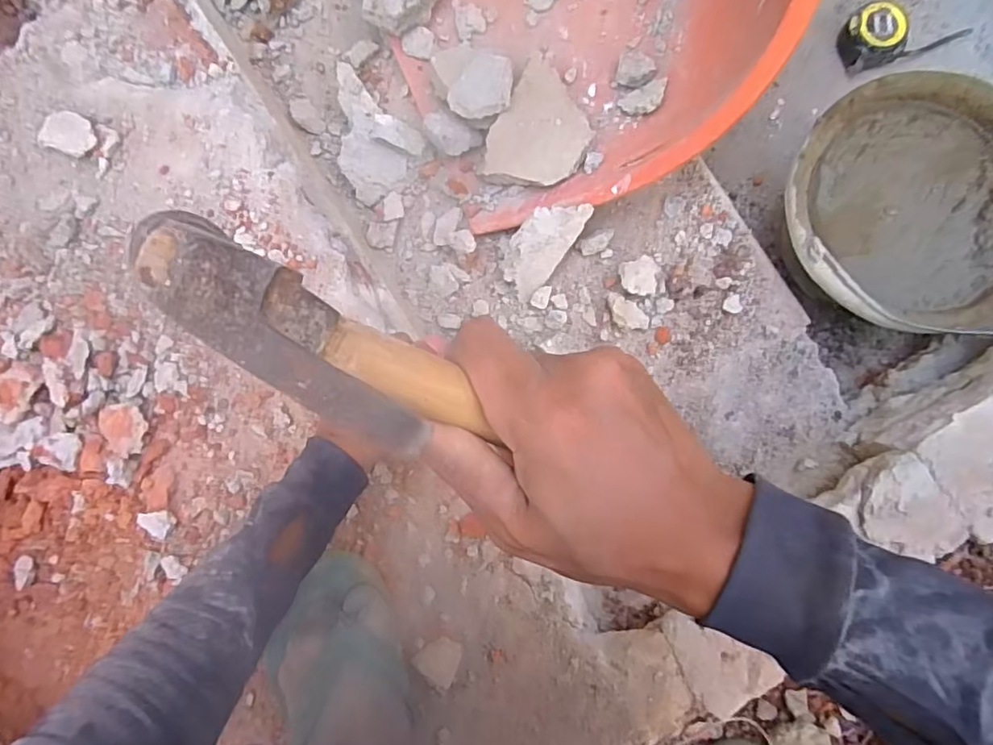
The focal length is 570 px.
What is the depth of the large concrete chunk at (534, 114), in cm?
60.6
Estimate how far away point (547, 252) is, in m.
0.599
